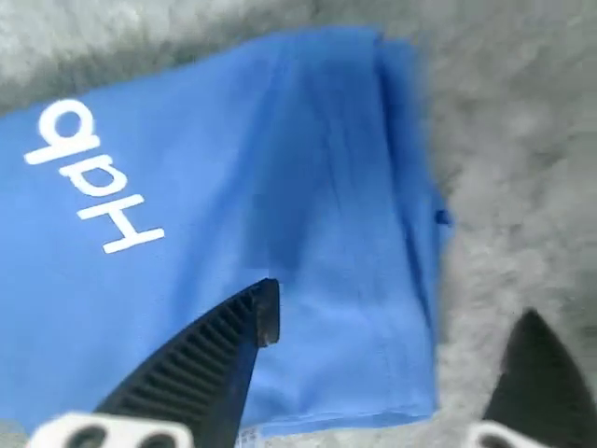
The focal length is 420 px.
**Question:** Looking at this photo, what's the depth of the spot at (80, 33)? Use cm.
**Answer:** 11.5

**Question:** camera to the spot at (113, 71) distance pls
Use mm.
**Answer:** 119

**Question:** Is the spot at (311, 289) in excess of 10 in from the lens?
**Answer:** No.

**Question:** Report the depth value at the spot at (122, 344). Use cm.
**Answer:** 15.0

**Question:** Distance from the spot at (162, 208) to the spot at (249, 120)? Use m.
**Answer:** 0.039

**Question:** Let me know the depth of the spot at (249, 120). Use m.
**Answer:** 0.118

